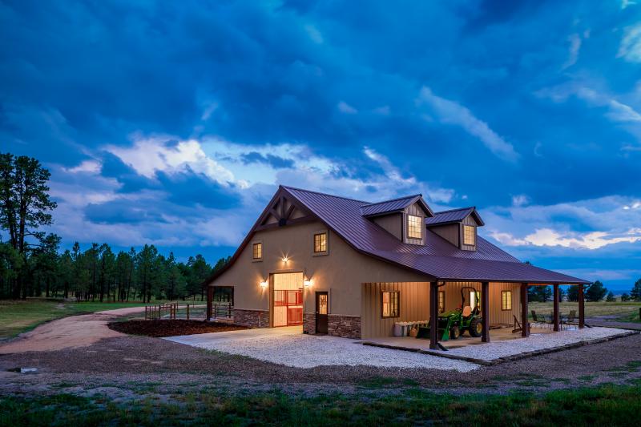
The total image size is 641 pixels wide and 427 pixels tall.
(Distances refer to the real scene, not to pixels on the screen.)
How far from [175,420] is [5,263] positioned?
1670 inches

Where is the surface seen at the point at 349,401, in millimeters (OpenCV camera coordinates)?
(490, 3152, 7664)

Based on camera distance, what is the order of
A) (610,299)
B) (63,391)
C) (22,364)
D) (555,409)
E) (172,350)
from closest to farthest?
(555,409)
(63,391)
(22,364)
(172,350)
(610,299)

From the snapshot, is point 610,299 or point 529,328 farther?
point 610,299

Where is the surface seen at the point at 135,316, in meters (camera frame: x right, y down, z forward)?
(-13.70, 7.61, 33.97)

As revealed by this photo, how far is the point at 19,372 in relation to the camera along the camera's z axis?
36.3 ft

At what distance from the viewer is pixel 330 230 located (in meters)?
20.4

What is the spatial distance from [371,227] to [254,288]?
749cm

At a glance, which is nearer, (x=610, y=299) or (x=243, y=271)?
(x=243, y=271)

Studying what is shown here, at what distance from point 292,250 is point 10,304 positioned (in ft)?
103

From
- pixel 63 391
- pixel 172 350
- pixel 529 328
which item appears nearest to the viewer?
pixel 63 391

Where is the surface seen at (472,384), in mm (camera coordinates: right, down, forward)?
(3394, 3815, 10234)

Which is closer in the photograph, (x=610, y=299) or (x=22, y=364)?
(x=22, y=364)

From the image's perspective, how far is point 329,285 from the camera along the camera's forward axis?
20172mm

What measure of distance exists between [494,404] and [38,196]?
168 feet

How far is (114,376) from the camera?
1035cm

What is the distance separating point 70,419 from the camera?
6.31 meters

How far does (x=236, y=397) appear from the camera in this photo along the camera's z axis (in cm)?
789

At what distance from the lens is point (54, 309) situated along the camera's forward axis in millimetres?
39156

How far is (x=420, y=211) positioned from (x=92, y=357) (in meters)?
15.3

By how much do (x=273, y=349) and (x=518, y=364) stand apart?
7988 mm

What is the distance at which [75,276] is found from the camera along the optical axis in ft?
212

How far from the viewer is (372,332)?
1875 centimetres
